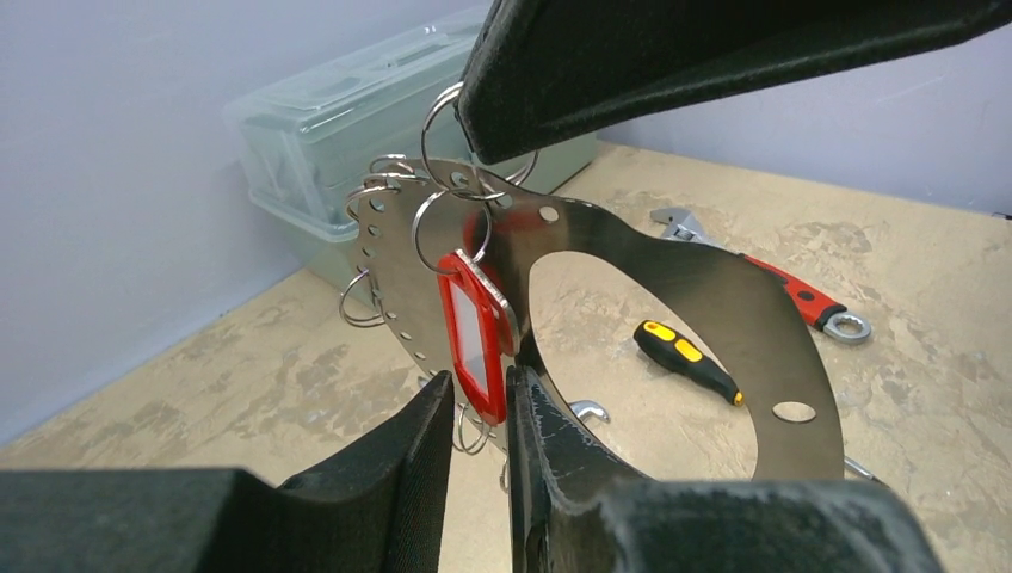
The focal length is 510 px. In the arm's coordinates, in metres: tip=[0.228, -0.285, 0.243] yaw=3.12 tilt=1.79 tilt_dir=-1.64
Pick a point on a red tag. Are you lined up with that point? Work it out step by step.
Red tag: at (475, 307)
Spot straight below the gripper: (486, 375)
Error right in the picture ~ 0.005 m (measured in the arm's xy plane; from this camera angle, the point appears left of the landing spot)
Error up in the picture ~ -0.010 m (measured in the arm's xy plane; from this camera angle, the point appears above the landing spot)
Picture right, in the arm's axes = (cos(yaw), sin(yaw)) = (cos(3.12), sin(3.12)) = (-1.000, 0.022)
Picture up, in the arm's axes = (-sin(yaw), cos(yaw)) = (-0.022, -1.000)
Move = error right * picture right + error up * picture up = 0.005 * (-1.000, 0.022) + (-0.010) * (-0.022, -1.000) = (-0.005, 0.010) m
Target = tip + move = (0.228, -0.285) + (-0.005, 0.010) = (0.223, -0.275) m
Distance to move = sqrt((-0.005)**2 + 0.010**2) = 0.011 m
Lined up (within 0.02 m)? 0.011 < 0.02, so yes
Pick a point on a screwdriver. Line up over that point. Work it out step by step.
Screwdriver: at (668, 349)
Spot straight below the gripper: (486, 375)
Error right in the picture ~ 0.099 m
Error up in the picture ~ 0.200 m
Picture right, in the arm's axes = (cos(yaw), sin(yaw)) = (cos(3.12), sin(3.12)) = (-1.000, 0.022)
Picture up, in the arm's axes = (-sin(yaw), cos(yaw)) = (-0.022, -1.000)
Move = error right * picture right + error up * picture up = 0.099 * (-1.000, 0.022) + 0.200 * (-0.022, -1.000) = (-0.103, -0.198) m
Target = tip + move = (0.228, -0.285) + (-0.103, -0.198) = (0.125, -0.483) m
Distance to move = sqrt((-0.103)**2 + (-0.198)**2) = 0.223 m
Lined up already (within 0.02 m)? 0.223 >= 0.02, so no
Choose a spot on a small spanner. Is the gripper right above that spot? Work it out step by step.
Small spanner: at (824, 313)
Spot straight below the gripper: (486, 375)
Error right in the picture ~ 0.234 m
Error up in the picture ~ 0.228 m
Picture right, in the arm's axes = (cos(yaw), sin(yaw)) = (cos(3.12), sin(3.12)) = (-1.000, 0.022)
Picture up, in the arm's axes = (-sin(yaw), cos(yaw)) = (-0.022, -1.000)
Move = error right * picture right + error up * picture up = 0.234 * (-1.000, 0.022) + 0.228 * (-0.022, -1.000) = (-0.239, -0.223) m
Target = tip + move = (0.228, -0.285) + (-0.239, -0.223) = (-0.011, -0.508) m
Distance to move = sqrt((-0.239)**2 + (-0.223)**2) = 0.327 m
Lined up (within 0.02 m)? 0.327 >= 0.02, so no
